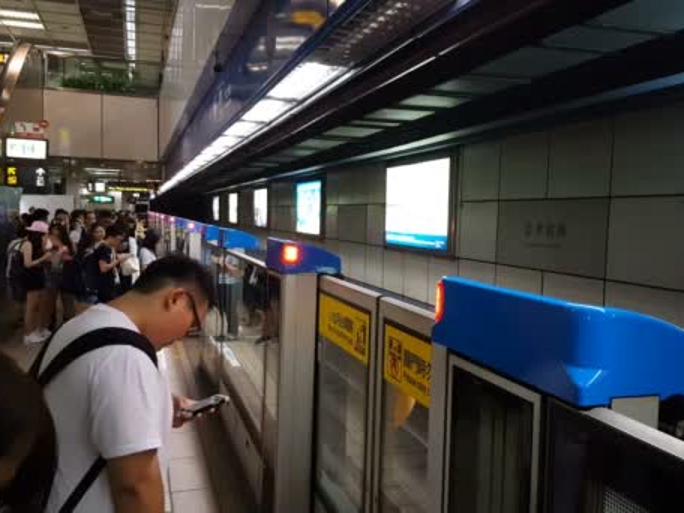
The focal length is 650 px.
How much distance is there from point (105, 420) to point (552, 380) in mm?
990

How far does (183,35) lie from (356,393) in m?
12.7

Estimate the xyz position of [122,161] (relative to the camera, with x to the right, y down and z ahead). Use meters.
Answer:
(-6.80, -2.96, 20.70)

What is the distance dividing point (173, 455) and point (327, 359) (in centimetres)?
216

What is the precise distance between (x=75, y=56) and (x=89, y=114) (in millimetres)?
4304

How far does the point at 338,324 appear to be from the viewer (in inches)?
107

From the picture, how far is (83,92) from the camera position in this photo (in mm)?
19542

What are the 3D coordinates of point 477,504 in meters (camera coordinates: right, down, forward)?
(0.30, 0.54, 1.41)

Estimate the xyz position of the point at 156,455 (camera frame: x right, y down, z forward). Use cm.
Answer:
(-43, 47, 156)

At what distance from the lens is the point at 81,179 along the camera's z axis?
1308 inches

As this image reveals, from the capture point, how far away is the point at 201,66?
37.5 feet

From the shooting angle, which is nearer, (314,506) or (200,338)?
(314,506)

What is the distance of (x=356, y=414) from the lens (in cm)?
278

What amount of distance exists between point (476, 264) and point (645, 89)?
3192 millimetres

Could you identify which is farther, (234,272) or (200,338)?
(200,338)

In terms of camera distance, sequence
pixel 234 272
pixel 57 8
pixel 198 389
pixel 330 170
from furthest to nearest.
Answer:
pixel 57 8 → pixel 330 170 → pixel 198 389 → pixel 234 272

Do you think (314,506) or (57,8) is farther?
(57,8)

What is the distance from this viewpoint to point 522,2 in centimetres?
276

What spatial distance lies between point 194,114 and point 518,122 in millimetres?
9371

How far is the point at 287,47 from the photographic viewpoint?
5758 mm

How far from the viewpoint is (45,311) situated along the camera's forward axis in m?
8.66

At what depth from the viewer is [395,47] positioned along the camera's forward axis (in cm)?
393

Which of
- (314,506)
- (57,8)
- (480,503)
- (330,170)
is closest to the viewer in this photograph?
(480,503)
